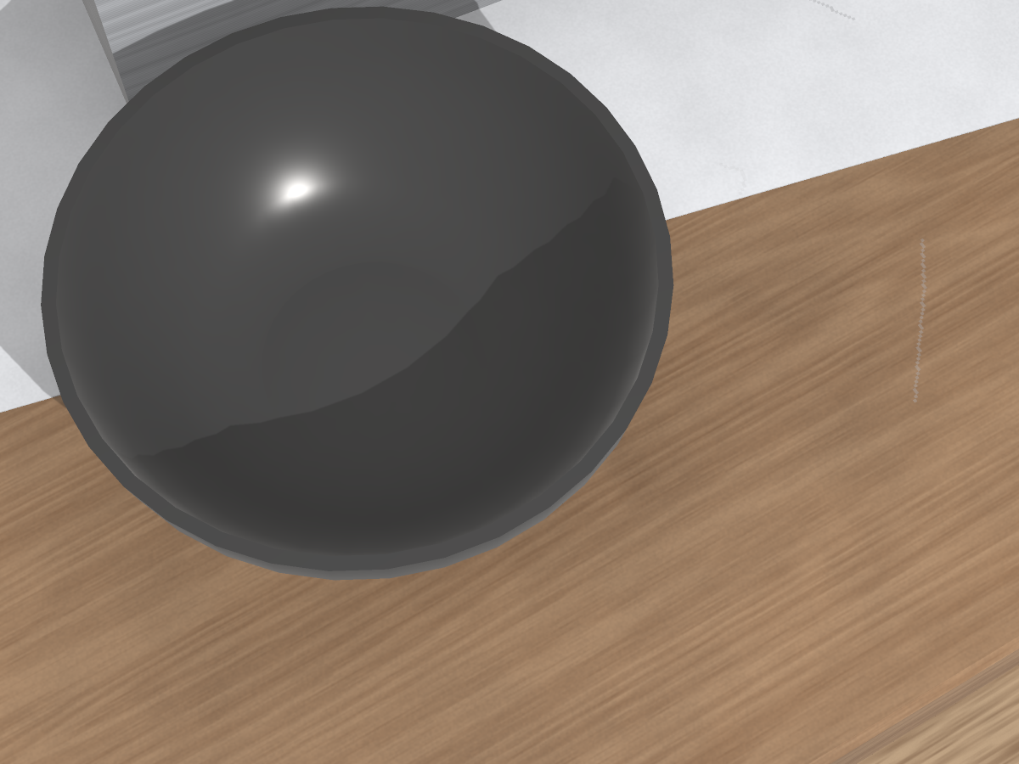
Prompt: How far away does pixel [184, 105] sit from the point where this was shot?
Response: about 42.1 centimetres

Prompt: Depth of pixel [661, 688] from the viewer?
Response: about 40.9 centimetres

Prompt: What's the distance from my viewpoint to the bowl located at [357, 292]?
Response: about 44.2 centimetres

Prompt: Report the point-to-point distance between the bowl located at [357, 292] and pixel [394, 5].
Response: about 7.1 centimetres

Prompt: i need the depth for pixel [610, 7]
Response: about 47.7 centimetres

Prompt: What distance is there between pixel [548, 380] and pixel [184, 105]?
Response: about 9.8 centimetres

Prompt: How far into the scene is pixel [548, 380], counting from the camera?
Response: about 42.7 centimetres

